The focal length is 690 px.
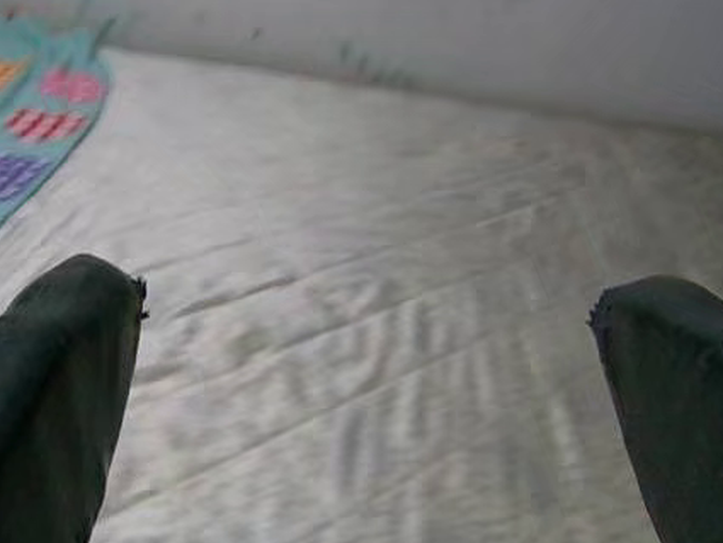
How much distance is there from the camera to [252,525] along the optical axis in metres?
0.509

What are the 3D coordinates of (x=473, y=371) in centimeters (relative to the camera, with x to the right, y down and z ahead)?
(11.0, 10.0, 69.6)

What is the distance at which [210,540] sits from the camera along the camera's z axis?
1.615 feet

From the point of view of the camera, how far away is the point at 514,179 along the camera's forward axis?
3.601ft

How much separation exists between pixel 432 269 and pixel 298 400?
287 millimetres

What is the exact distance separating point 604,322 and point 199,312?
2.090ft

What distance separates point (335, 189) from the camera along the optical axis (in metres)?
0.981

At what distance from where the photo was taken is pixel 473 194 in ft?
3.395

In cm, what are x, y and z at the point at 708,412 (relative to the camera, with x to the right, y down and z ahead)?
(3.7, 1.5, 7.8)

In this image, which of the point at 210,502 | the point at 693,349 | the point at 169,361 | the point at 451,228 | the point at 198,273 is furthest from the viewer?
the point at 451,228

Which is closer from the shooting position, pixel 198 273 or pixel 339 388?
pixel 339 388

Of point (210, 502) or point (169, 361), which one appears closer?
point (210, 502)

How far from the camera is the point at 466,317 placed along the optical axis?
2.537 feet

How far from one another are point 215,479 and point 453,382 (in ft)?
0.832

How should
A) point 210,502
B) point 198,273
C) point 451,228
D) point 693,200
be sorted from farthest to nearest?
point 693,200 → point 451,228 → point 198,273 → point 210,502

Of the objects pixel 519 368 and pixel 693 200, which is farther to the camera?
pixel 693 200

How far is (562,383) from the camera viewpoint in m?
0.705

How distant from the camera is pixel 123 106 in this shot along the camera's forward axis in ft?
3.700

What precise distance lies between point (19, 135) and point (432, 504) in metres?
0.799

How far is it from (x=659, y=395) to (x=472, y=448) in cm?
54.2

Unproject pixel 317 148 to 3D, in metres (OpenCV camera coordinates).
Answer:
(-0.070, -0.192, 1.090)

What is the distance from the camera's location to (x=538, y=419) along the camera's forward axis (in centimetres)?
65.6

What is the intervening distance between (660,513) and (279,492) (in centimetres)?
48.0
